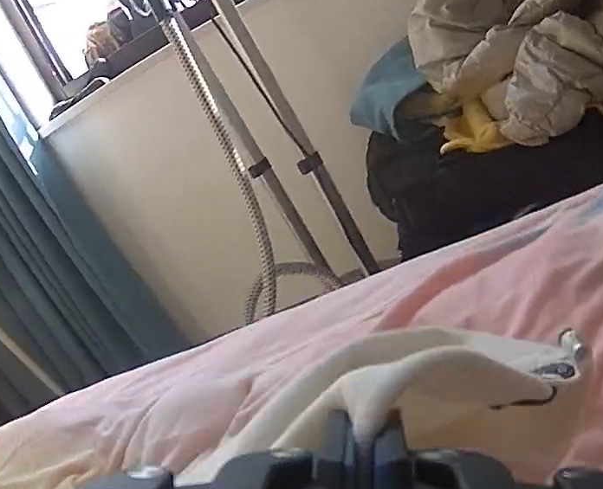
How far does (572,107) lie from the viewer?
89.5cm

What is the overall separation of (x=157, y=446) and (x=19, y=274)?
4.998ft

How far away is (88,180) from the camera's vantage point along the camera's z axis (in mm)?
1693

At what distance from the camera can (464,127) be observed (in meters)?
1.10

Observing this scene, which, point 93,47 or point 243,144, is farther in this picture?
point 93,47

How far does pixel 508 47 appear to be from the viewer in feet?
3.24

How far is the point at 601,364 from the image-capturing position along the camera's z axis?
0.989ft

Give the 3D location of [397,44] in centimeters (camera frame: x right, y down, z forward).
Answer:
(20.0, -43.4, 134.2)

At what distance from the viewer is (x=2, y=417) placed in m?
1.42

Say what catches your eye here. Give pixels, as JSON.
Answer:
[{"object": "cream garment", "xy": [430, 359]}, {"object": "garment steamer pole", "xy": [249, 148]}]

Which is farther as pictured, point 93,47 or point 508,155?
point 93,47

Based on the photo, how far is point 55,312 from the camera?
1.80m

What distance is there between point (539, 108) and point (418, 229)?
288 millimetres

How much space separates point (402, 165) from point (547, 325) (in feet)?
2.72

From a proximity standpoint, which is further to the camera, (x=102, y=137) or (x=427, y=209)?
(x=102, y=137)

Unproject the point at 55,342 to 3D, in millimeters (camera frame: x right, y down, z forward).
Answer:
(-731, 282, 1808)

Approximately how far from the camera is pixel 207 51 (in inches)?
58.16

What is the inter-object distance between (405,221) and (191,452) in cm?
76.8
